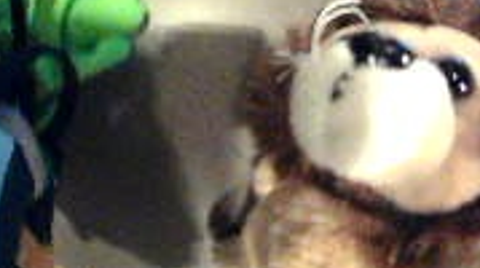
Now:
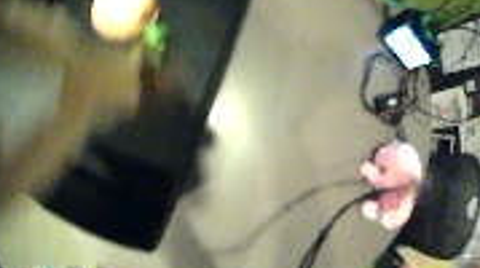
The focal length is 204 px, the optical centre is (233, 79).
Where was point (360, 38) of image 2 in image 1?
out of view
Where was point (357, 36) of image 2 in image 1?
out of view
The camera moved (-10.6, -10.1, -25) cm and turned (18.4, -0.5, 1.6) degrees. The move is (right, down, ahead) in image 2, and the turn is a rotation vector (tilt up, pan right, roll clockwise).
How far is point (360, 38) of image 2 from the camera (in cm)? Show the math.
In image 1: out of view, so can't triangulate
Estimated depth: about 41.0 cm
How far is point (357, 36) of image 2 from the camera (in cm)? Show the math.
In image 1: out of view, so can't triangulate
Estimated depth: about 41.0 cm
